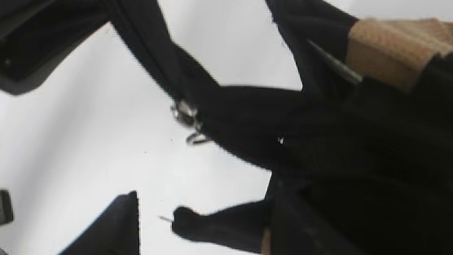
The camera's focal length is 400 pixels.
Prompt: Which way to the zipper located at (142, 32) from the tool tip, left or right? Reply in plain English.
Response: To reach the zipper located at (142, 32), the hand has to go left.

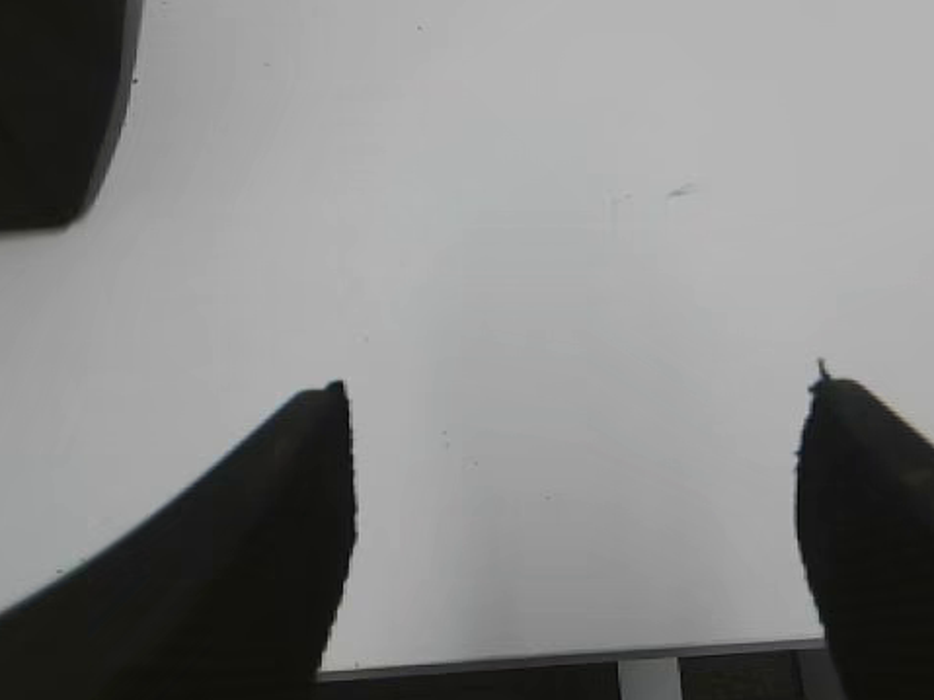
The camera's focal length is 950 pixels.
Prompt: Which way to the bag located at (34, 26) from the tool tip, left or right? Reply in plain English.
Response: To reach the bag located at (34, 26), the hand has to go left.

